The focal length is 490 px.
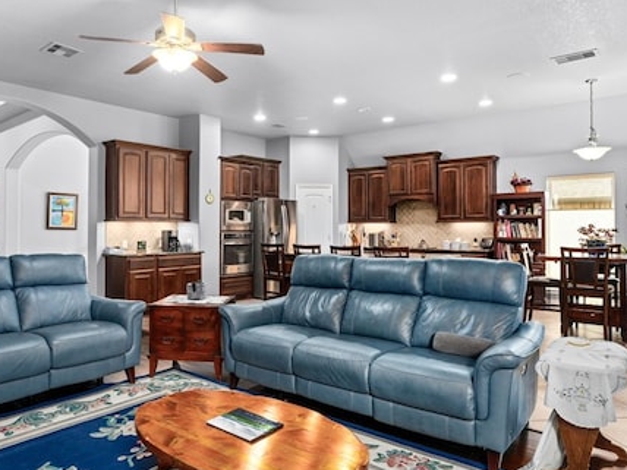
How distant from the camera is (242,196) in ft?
27.9

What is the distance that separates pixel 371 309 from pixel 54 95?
5135 millimetres

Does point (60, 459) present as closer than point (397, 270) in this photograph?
Yes

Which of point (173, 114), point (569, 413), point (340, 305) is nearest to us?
point (569, 413)

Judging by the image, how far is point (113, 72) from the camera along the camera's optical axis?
5.40 meters

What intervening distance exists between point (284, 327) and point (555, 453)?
1.99 metres

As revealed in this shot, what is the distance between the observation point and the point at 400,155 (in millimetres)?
8847

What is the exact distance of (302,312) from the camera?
4036 millimetres

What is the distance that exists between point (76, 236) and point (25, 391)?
20.1ft

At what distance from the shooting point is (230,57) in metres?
4.99

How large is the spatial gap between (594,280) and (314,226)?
16.4 ft

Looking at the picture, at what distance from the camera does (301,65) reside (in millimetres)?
5213

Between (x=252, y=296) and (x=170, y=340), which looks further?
(x=252, y=296)

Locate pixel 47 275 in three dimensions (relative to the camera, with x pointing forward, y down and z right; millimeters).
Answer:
(3963, 344, -2231)

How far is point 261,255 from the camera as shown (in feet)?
28.7

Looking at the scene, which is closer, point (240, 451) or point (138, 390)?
point (240, 451)

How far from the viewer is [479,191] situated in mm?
8219

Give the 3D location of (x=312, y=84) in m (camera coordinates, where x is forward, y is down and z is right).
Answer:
(5.94, -1.85, -0.02)

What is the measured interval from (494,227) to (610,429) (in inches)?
203

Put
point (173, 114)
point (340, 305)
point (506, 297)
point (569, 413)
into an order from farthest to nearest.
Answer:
point (173, 114)
point (340, 305)
point (506, 297)
point (569, 413)

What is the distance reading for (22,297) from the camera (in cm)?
375

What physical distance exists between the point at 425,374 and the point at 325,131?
660 cm

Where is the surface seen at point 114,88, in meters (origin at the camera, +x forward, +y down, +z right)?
(6.02, -1.86, -2.52)
